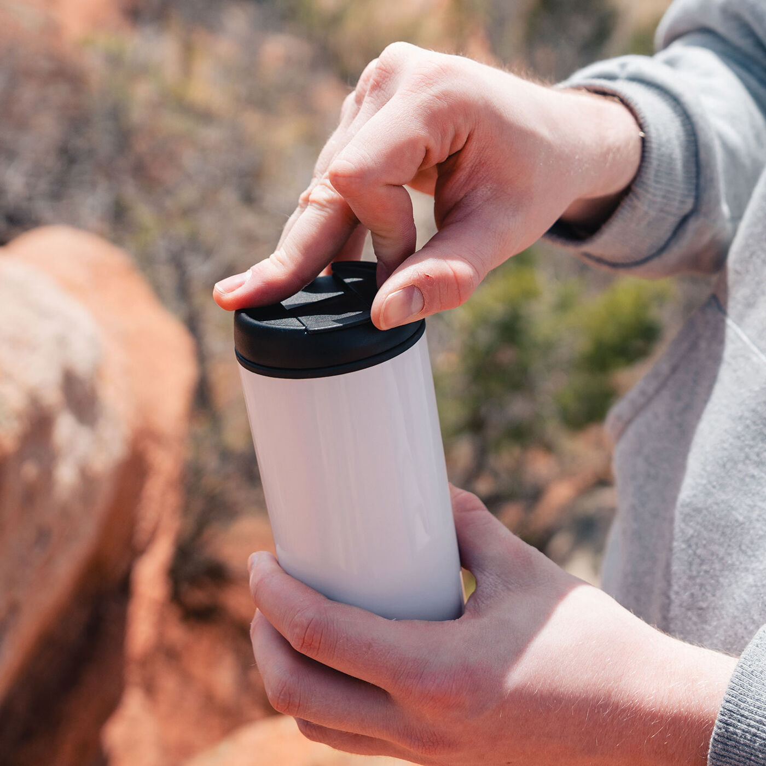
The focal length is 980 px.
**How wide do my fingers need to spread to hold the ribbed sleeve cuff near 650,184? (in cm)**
About 8.7 cm.

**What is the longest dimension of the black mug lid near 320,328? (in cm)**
About 6.8 cm.

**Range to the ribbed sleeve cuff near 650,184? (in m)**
About 0.457 m.

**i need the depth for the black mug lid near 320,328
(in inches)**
About 13.5 in.

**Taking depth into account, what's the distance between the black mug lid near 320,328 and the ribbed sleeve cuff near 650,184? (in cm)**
About 20.1 cm.

